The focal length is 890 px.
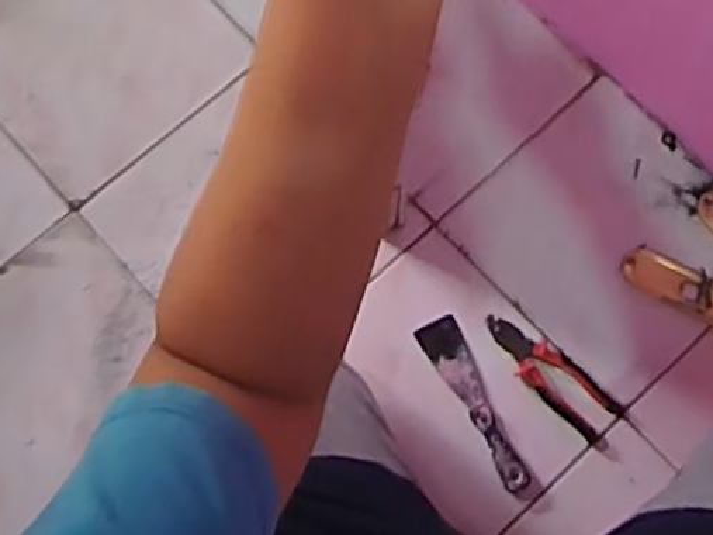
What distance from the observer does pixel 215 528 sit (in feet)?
1.176

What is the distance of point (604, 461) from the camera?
96.6cm

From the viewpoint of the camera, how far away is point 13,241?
104.9cm

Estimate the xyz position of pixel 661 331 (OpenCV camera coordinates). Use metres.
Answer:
(0.342, 0.072, 0.996)

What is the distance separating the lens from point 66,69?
111.4cm

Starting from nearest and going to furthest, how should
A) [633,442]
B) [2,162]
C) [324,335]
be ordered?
[324,335], [633,442], [2,162]

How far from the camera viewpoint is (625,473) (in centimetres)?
96.1

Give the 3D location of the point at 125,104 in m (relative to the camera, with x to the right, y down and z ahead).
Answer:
(-0.281, -0.198, 1.084)

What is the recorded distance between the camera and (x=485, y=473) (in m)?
0.958

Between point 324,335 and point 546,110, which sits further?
point 546,110

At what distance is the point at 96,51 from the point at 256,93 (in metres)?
0.842

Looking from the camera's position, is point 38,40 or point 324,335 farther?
point 38,40

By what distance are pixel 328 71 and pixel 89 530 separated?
0.197 meters

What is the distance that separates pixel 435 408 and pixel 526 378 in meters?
0.107

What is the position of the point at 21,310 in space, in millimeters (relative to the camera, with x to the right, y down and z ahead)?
(-389, 50, 1032)

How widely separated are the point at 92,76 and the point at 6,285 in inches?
10.96

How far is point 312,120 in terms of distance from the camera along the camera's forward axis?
340 millimetres

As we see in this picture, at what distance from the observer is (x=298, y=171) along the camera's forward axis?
0.351 metres

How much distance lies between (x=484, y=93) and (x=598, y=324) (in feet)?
1.009

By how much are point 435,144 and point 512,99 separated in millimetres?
111

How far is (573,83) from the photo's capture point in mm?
1074

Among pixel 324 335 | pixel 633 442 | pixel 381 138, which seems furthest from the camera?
pixel 633 442

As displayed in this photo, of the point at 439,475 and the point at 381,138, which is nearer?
the point at 381,138
